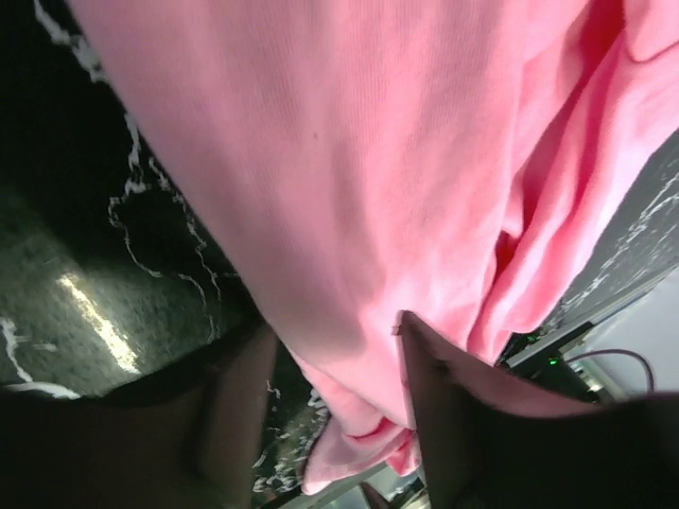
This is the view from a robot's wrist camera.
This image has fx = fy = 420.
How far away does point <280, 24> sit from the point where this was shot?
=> approximately 3.0 inches
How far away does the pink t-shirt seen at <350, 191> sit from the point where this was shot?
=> approximately 4.3 inches
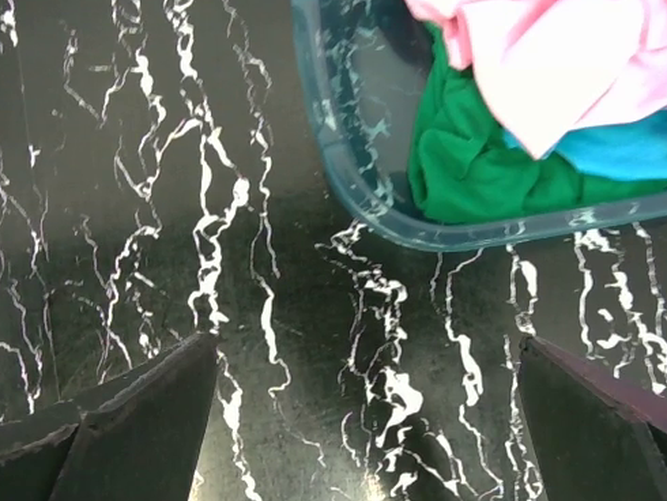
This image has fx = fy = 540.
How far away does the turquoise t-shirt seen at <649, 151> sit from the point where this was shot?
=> approximately 12.6 inches
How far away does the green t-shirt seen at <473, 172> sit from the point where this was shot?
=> approximately 14.0 inches
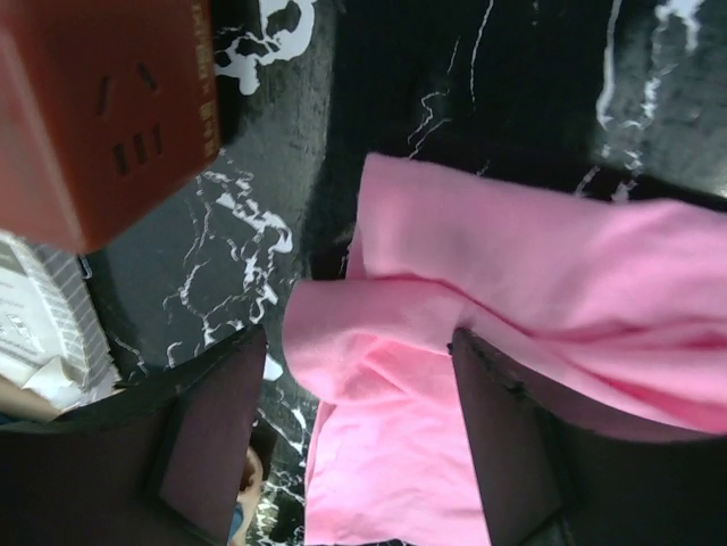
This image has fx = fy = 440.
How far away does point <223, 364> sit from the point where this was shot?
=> approximately 4.1 inches
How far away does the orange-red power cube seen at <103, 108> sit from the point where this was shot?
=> approximately 3.5 inches
